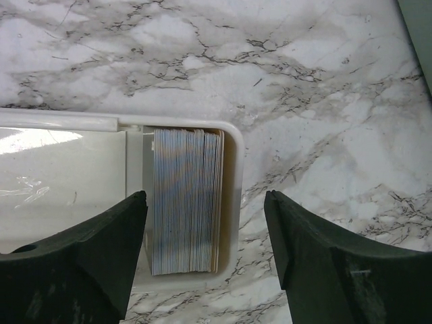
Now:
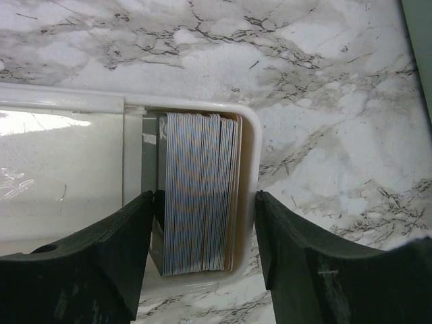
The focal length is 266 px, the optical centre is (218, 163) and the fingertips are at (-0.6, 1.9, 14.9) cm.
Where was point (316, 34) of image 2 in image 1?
[316, 49]
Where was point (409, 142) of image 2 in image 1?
[420, 146]
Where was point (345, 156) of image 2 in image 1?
[353, 162]
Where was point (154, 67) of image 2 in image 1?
[166, 91]
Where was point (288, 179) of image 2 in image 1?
[296, 187]
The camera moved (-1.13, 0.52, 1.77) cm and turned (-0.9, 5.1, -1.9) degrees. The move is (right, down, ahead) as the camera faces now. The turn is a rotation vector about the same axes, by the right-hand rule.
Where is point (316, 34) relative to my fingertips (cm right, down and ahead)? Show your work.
Same point in image 1: (316, 49)
Lens distortion: small
Without the rotation = (316, 49) rotated by (0.9, -5.1, 1.9) degrees = (294, 50)
Disparity in x = 294 - 316 = -22 px
Pixels from centre = 294 - 218 = 76 px
Depth = (focal length * move right - pixels from centre * move ahead) / disparity = (266 * (-1.13) - 76 * 1.77) / (-22) = (-300.58 - 134.52) / (-22) = -435.1 / (-22) = 19.8 cm
Right of the camera ~ 7.4 cm
Down from the camera ~ -9.8 cm
Offset = (right, down, depth) - fingertips = (7.4, -9.8, 19.8) - (-0.6, 1.9, 14.9) = (8.0, -11.7, 4.9) cm
Between the fingers? no
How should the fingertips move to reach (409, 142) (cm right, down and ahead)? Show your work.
Same point in image 1: (420, 146)
Lens distortion: small
Without the rotation = (420, 146) rotated by (0.9, -5.1, 1.9) degrees = (386, 149)
Disparity in x = 386 - 409 = -23 px
Pixels from centre = 386 - 218 = 168 px
Depth = (focal length * move right - pixels from centre * move ahead) / disparity = (266 * (-1.13) - 168 * 1.77) / (-23) = (-300.58 - 297.36) / (-23) = -597.94 / (-23) = 26.0 cm
Right of the camera ~ 19.0 cm
Down from the camera ~ -2.1 cm
Offset = (right, down, depth) - fingertips = (19.0, -2.1, 26.0) - (-0.6, 1.9, 14.9) = (19.6, -4.0, 11.1) cm
Between the fingers? no
